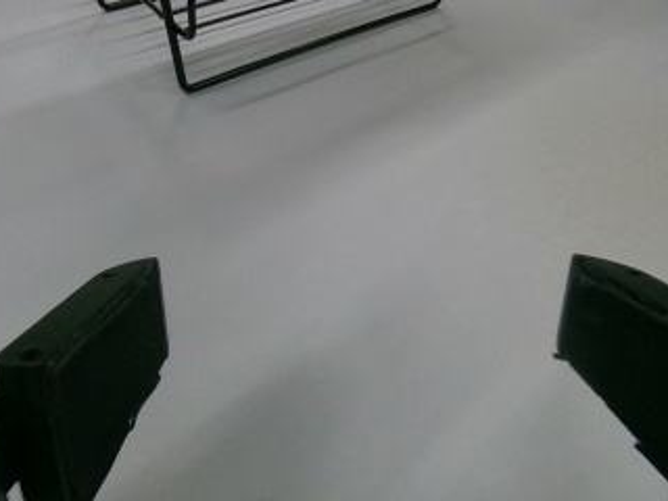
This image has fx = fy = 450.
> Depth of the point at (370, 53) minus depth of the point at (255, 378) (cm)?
About 12.8 cm further away.
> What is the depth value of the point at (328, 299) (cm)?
It's roughly 16.6 cm from the lens.
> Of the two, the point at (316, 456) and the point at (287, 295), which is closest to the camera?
The point at (316, 456) is the nearer one.
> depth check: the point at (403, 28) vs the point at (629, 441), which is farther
The point at (403, 28) lies farther out.
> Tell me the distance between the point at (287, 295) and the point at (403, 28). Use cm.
That's roughly 21.7 cm.
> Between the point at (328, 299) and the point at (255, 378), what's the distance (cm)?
3.9 cm
